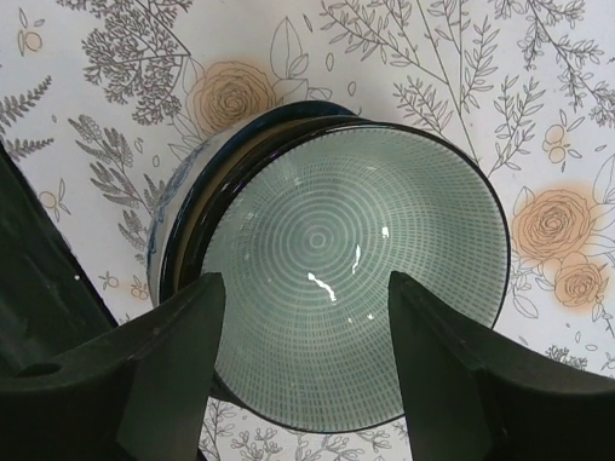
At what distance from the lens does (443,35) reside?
0.208 metres

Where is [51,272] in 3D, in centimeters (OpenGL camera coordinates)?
(-13.3, -2.2, -24.7)

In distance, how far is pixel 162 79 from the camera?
0.695 ft

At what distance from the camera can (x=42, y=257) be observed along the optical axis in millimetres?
243

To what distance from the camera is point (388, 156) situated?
17.1cm

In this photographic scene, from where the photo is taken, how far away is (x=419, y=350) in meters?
0.107

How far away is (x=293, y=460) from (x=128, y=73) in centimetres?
24.4

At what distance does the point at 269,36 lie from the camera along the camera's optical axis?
8.13 inches

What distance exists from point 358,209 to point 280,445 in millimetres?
180

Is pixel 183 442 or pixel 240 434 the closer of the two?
pixel 183 442

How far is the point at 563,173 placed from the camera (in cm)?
23.4

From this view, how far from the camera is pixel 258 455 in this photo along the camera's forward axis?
0.298 metres

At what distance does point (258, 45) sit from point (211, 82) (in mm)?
27

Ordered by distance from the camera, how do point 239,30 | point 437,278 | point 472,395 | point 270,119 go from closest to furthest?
point 472,395 < point 270,119 < point 437,278 < point 239,30

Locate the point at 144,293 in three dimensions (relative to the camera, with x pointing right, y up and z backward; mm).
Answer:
(-86, -33, -252)

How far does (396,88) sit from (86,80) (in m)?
0.140

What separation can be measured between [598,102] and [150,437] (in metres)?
0.236

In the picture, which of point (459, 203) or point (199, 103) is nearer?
point (459, 203)

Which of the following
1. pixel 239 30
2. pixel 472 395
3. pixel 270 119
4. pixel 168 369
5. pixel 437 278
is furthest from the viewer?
pixel 239 30

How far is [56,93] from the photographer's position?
8.37 inches

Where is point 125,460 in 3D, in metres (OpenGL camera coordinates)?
(-0.028, -0.035, -0.072)

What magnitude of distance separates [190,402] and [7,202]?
0.592ft

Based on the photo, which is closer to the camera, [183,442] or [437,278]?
[183,442]
